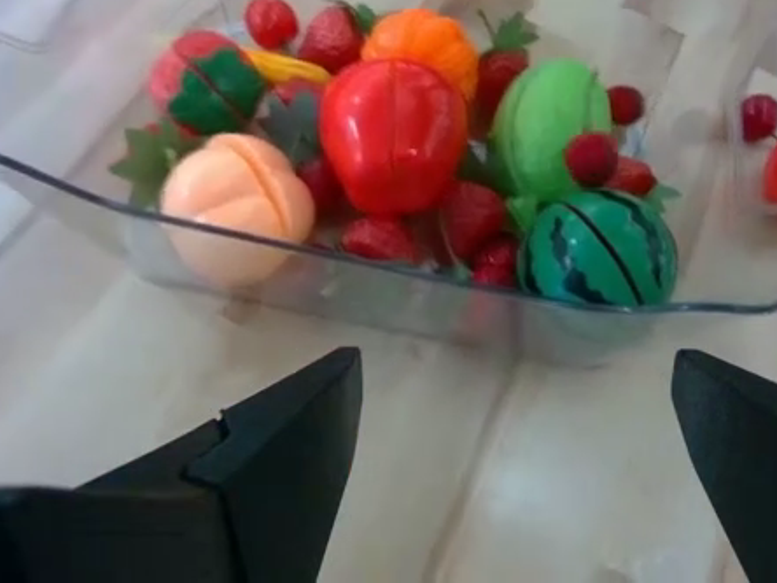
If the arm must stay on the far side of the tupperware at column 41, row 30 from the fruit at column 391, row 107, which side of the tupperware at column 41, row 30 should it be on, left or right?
left
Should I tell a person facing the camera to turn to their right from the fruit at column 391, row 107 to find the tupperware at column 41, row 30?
yes
